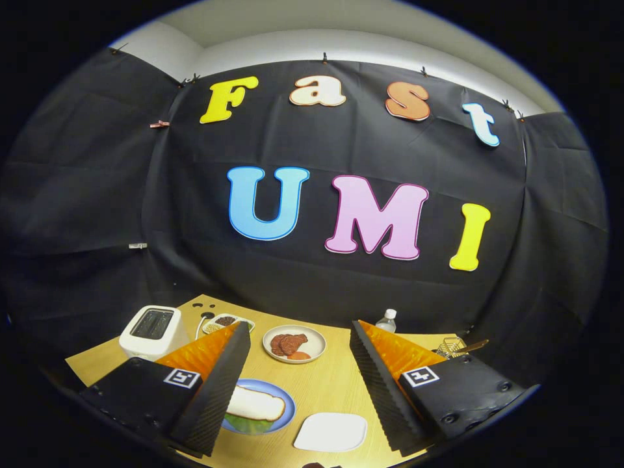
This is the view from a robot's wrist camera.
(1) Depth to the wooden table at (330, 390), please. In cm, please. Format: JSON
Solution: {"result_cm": 38.7}
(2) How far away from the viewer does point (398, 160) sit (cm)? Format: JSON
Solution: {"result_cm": 67.1}
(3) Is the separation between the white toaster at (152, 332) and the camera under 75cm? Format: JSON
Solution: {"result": true}
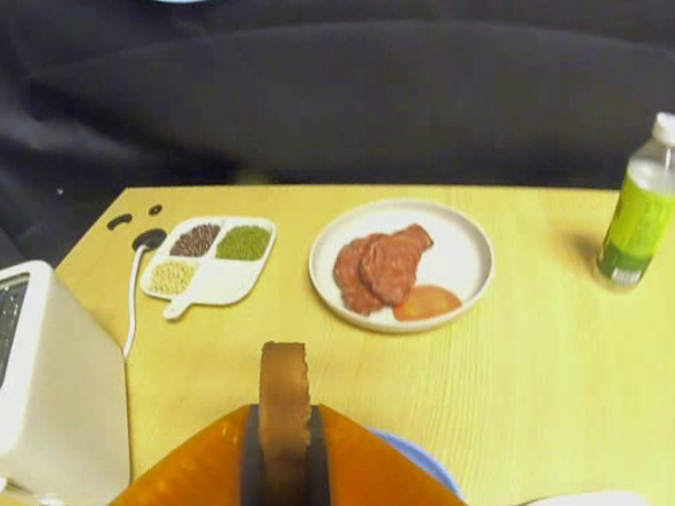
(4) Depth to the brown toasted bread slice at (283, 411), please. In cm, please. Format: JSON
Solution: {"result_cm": 12.6}
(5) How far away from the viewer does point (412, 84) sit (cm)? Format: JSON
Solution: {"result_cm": 54.0}
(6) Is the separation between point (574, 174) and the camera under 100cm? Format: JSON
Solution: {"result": true}
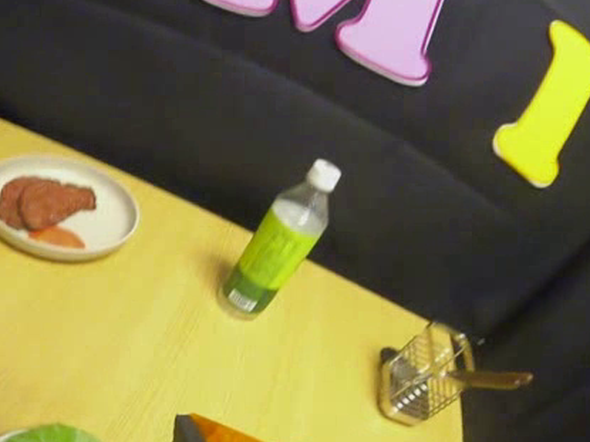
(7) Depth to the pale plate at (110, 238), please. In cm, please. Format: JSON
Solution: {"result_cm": 50.4}
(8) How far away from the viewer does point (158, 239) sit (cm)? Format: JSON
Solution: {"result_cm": 55.9}
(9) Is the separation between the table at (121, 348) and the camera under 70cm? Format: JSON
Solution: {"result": true}
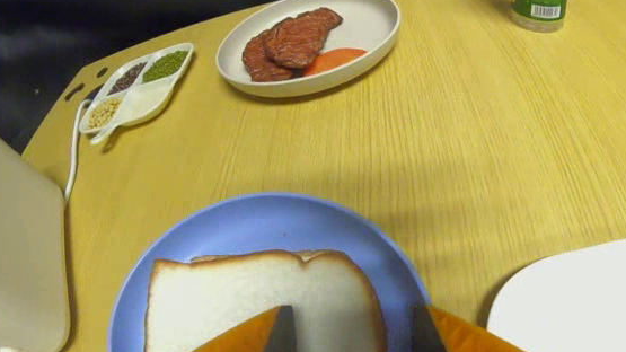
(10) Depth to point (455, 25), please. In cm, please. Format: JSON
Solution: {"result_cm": 33.9}
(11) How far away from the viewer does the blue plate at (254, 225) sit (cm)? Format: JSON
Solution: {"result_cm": 23.6}
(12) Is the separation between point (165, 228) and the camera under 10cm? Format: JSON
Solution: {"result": false}
